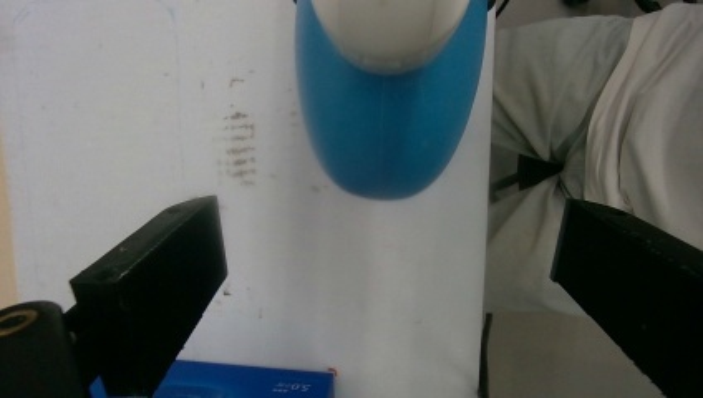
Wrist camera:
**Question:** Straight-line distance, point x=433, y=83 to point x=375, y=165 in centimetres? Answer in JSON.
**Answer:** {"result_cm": 3}

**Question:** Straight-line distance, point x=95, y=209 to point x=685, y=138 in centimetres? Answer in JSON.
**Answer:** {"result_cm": 62}

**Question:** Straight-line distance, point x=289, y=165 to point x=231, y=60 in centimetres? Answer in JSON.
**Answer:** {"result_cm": 11}

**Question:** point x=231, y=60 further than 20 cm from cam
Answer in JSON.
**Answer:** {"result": true}

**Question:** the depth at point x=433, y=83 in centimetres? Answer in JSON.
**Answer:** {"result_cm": 9}

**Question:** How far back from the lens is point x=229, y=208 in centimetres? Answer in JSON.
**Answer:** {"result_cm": 36}

